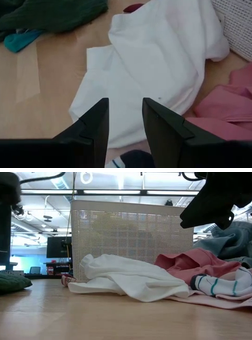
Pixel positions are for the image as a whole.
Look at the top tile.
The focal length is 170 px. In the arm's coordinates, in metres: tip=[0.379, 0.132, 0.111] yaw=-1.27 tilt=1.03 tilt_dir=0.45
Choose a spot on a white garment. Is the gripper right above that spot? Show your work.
White garment: at (150, 59)
Where the gripper would land: (141, 146)
Offset right in the picture ≈ 0.026 m
Offset up in the picture ≈ 0.096 m
Picture right, in the arm's axes = (cos(yaw), sin(yaw)) = (cos(-1.27), sin(-1.27)) = (0.296, -0.955)
Picture up, in the arm's axes = (-sin(yaw), cos(yaw)) = (0.955, 0.296)
Move = offset right × picture right + offset up × picture up = 0.026 × (0.296, -0.955) + 0.096 × (0.955, 0.296) = (0.099, 0.004) m
Target = tip + move = (0.379, 0.132) + (0.099, 0.004) = (0.478, 0.136) m
Length of the move = √(0.099² + 0.004²) = 0.099 m
Lined up (within 0.02 m)? 0.099 ≥ 0.02, so no
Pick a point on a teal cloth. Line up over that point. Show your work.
Teal cloth: at (23, 38)
Where the gripper would land: (141, 146)
Offset right in the picture ≈ -0.226 m
Offset up in the picture ≈ 0.229 m
Picture right, in the arm's axes = (cos(yaw), sin(yaw)) = (cos(-1.27), sin(-1.27)) = (0.296, -0.955)
Picture up, in the arm's axes = (-sin(yaw), cos(yaw)) = (0.955, 0.296)
Move = offset right × picture right + offset up × picture up = -0.226 × (0.296, -0.955) + 0.229 × (0.955, 0.296) = (0.152, 0.284) m
Target = tip + move = (0.379, 0.132) + (0.152, 0.284) = (0.531, 0.416) m
Length of the move = √(0.152² + 0.284²) = 0.322 m
Already lined up (within 0.02 m)? 0.322 ≥ 0.02, so no
